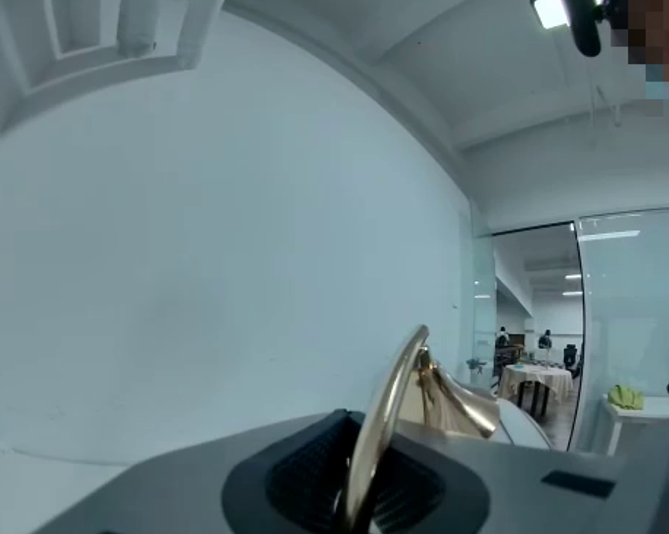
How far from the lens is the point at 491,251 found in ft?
6.403

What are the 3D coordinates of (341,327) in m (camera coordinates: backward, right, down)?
(-0.798, 0.024, 0.226)

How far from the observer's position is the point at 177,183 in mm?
540

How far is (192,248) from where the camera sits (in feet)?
1.790

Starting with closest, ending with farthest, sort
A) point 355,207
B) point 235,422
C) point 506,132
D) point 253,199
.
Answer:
point 235,422
point 253,199
point 355,207
point 506,132

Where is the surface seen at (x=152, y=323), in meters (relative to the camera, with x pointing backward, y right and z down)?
(-0.454, -0.457, 0.126)

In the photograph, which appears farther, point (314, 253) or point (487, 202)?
point (487, 202)

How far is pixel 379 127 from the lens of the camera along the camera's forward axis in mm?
1153

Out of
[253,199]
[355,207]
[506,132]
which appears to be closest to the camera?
[253,199]

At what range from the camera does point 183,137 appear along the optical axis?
55.9 centimetres

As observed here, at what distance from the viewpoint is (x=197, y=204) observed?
22.43 inches

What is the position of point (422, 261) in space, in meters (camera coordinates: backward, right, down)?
(-1.208, 0.503, -0.037)

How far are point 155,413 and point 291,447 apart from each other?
2.087 ft

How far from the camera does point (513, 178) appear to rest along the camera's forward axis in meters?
1.928

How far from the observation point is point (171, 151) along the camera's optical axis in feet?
1.756

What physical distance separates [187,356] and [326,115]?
3.493 feet

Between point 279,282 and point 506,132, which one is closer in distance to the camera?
point 279,282

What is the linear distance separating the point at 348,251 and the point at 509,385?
318.1cm

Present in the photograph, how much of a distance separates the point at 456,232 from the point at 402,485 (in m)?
1.817

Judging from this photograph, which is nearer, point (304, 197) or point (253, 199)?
point (253, 199)

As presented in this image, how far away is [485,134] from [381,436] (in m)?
2.869

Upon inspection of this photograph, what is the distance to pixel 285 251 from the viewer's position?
28.08 inches

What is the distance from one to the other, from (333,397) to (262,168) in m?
0.849
